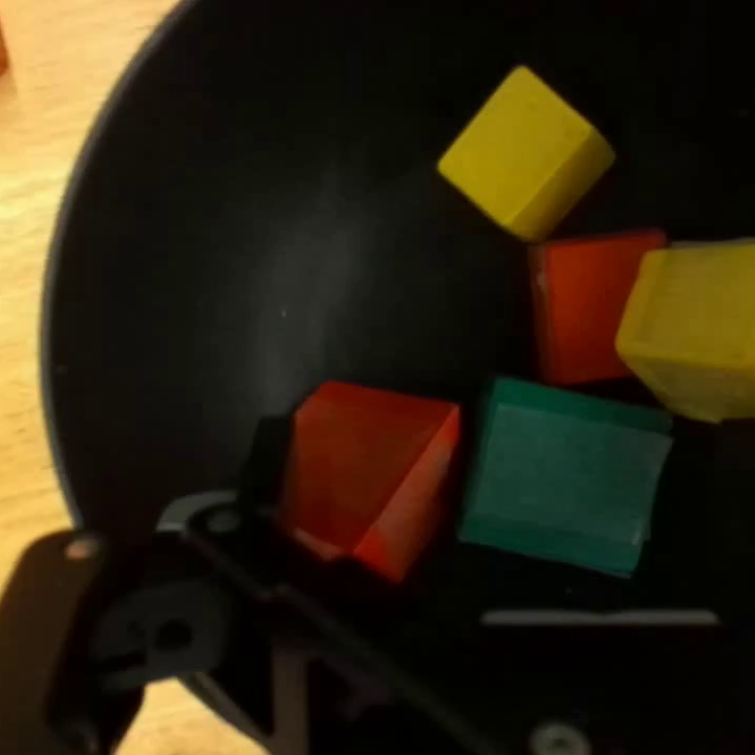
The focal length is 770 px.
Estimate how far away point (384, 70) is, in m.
0.161
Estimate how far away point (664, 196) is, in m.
0.181
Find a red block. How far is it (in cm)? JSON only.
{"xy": [370, 472], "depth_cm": 16.2}
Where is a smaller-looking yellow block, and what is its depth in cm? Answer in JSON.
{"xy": [522, 151], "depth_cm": 16.7}
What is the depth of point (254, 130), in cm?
15.8
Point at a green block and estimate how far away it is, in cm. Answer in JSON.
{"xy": [568, 478], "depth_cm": 17.2}
